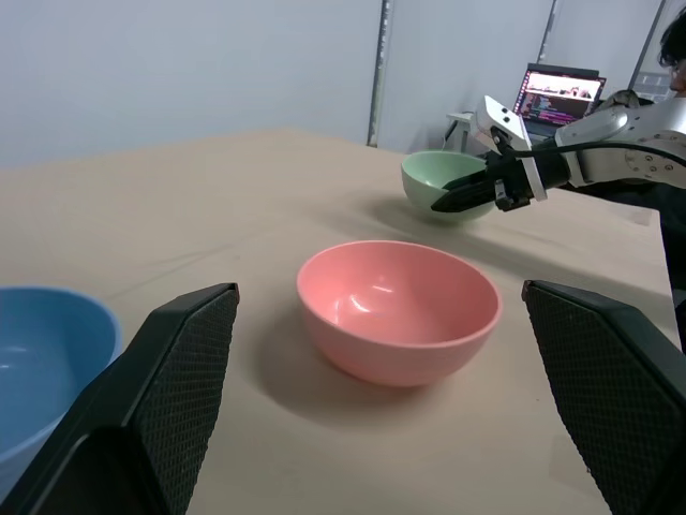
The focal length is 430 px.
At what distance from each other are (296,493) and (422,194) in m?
0.359

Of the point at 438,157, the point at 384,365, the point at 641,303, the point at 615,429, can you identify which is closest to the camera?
the point at 615,429

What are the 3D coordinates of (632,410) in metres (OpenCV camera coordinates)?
(0.045, 0.023, 0.065)

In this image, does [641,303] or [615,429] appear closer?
[615,429]

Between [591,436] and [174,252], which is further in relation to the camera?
[174,252]

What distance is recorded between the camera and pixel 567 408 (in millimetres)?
82

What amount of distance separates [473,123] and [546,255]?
16.9 centimetres

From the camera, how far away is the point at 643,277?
448 mm

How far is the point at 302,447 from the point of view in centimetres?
22.6

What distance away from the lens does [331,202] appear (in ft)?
1.909

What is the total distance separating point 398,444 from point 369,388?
0.043 m

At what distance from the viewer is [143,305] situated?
330 mm

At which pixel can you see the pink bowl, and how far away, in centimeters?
(398, 310), 32.7 centimeters

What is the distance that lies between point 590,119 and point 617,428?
0.405 metres

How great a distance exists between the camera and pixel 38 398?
22.7cm

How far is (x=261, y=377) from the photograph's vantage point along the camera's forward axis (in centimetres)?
26.9

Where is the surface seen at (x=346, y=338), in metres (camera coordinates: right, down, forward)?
(0.002, 0.044, 0.233)

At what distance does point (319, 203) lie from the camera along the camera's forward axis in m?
0.574
